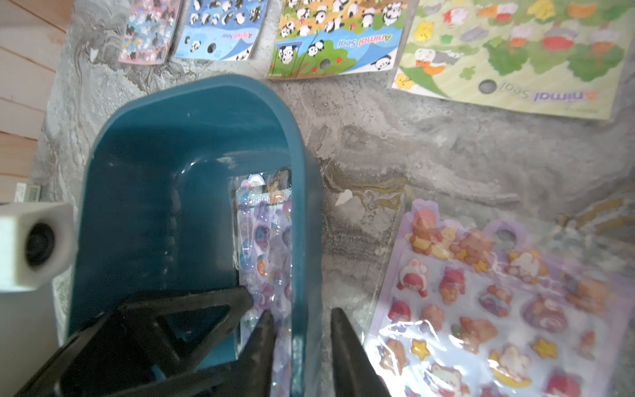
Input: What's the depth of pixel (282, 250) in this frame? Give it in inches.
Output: 6.0 in
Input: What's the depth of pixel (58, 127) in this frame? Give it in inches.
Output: 12.6 in
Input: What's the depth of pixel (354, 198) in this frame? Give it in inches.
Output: 5.7 in
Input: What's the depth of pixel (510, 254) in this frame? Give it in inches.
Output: 4.4 in
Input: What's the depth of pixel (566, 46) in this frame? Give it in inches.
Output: 4.3 in
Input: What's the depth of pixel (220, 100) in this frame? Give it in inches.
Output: 4.9 in
